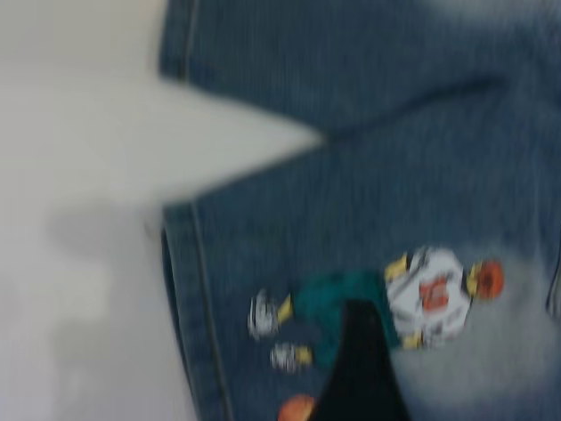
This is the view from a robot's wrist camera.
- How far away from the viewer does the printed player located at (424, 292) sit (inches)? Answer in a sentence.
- The range from the camera to the printed player located at (424, 292) is 13.5in.
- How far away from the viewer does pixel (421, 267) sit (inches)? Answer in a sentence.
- The range from the camera to pixel (421, 267) is 13.5in.
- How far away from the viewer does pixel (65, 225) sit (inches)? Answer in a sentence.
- The range from the camera to pixel (65, 225) is 12.0in.
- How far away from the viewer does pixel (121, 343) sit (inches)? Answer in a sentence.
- The range from the camera to pixel (121, 343) is 12.1in.
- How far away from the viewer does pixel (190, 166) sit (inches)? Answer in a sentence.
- The range from the camera to pixel (190, 166) is 12.8in.
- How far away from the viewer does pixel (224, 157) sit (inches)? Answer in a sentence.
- The range from the camera to pixel (224, 157) is 13.0in.
